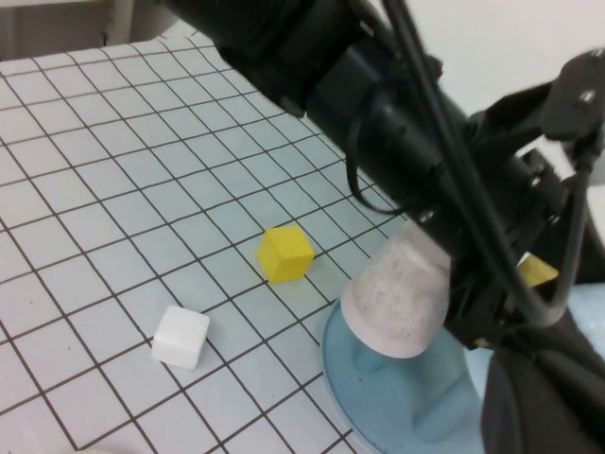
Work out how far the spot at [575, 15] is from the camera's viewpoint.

43.2 cm

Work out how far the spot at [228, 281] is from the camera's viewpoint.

47.3 cm

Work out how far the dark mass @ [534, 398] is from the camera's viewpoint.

9.2 cm

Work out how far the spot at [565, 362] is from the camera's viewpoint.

10.7 cm

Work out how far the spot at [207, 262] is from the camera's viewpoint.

47.9 cm

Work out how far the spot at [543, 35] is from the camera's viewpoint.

45.4 cm

